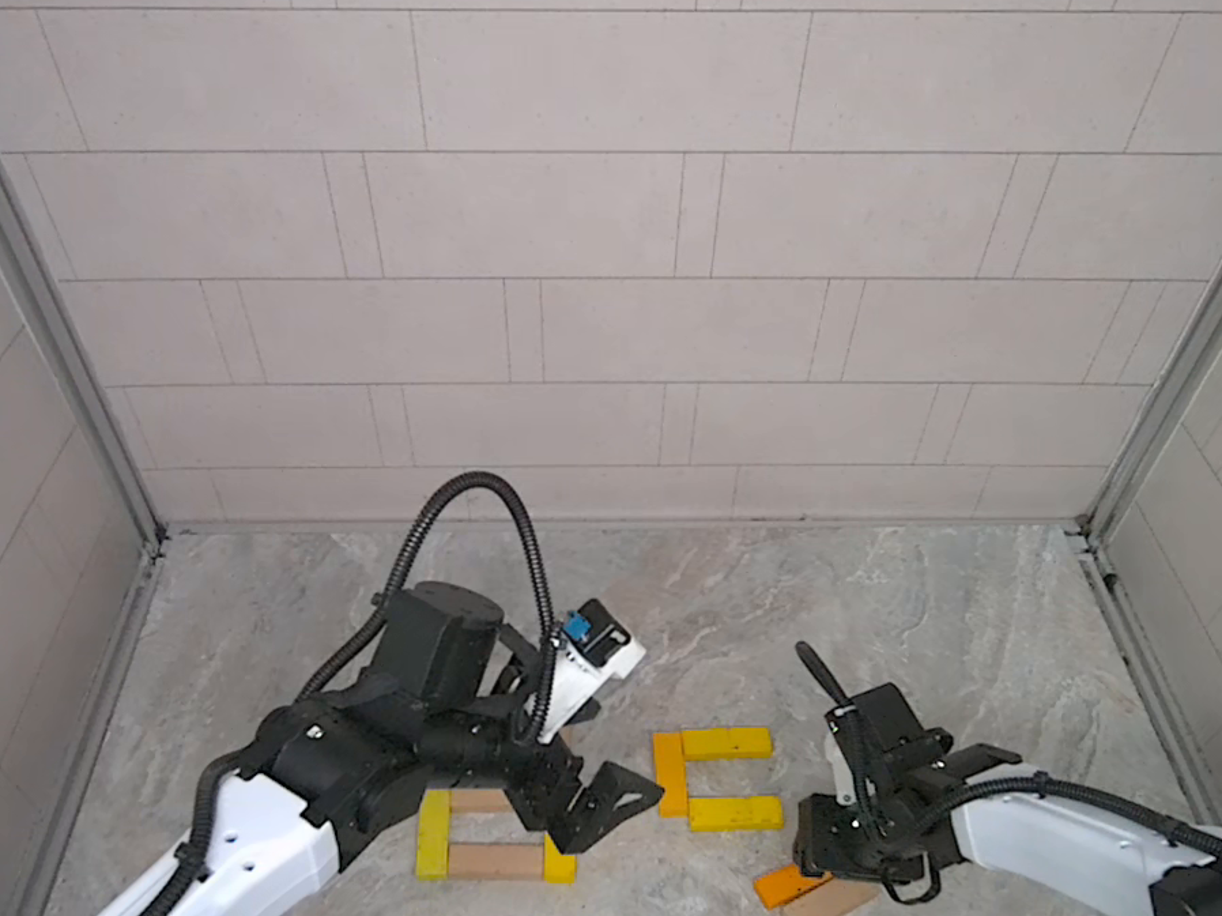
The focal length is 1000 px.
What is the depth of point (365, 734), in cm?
55.3
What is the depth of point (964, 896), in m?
0.927
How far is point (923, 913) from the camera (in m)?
0.913
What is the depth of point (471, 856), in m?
0.945
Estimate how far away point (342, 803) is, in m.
0.510
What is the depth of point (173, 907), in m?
0.460
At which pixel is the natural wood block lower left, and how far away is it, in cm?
(471, 860), 94.3 cm
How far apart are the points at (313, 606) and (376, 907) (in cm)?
38.6
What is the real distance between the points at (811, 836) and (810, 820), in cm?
1.4
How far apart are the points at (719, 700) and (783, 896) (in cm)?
22.7
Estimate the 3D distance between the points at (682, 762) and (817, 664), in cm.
23.8
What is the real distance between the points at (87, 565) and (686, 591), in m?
0.684
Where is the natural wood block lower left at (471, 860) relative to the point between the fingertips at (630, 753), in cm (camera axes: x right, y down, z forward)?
-14.0, 13.2, 21.3
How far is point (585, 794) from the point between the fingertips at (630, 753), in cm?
9.7
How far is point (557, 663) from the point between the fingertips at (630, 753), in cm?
13.7
